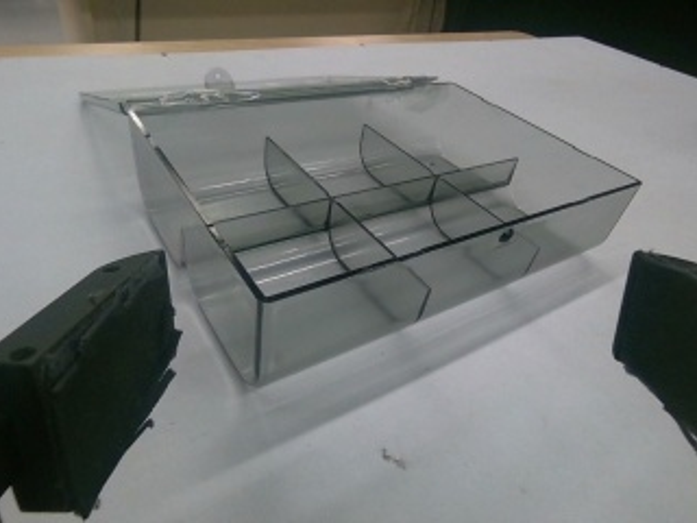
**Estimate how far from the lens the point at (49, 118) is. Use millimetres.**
273 millimetres

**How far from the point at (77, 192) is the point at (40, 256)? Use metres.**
0.05 metres

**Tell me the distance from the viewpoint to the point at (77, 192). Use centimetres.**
22 centimetres

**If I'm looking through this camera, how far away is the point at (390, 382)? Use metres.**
0.16 metres

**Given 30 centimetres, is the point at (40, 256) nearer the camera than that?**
yes

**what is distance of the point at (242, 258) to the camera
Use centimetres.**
19 centimetres

